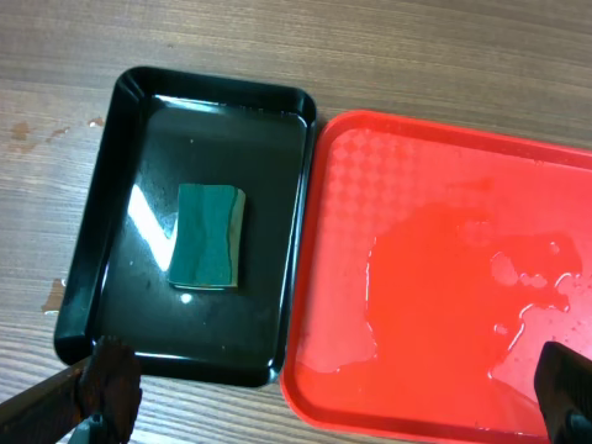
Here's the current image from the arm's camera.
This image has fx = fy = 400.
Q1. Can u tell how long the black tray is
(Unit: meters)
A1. 0.279m

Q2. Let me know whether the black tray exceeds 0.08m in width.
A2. yes

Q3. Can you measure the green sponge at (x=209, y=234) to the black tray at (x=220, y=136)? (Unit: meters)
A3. 0.107m

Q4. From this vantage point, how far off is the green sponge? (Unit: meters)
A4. 0.353m

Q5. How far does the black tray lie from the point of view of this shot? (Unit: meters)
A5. 0.399m

